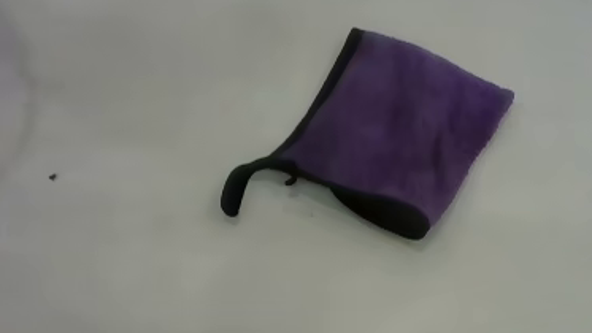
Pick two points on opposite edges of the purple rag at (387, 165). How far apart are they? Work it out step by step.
Physical size ≈ 10.6 cm
Edge pixels: (305, 114), (451, 204)
Apparent size = √((451 − 305)² + (204 − 114)²) = 172 px
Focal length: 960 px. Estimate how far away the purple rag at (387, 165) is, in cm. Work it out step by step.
Depth = focal length × physical size / apparent size = 960 × 10.6 / 172 = 59.2 cm
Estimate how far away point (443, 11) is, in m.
0.63
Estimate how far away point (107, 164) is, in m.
0.56
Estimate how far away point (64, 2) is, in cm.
62.4
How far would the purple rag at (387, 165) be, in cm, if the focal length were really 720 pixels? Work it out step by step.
Depth = focal length × physical size / apparent size = 720 × 10.6 / 172 = 44.4 cm
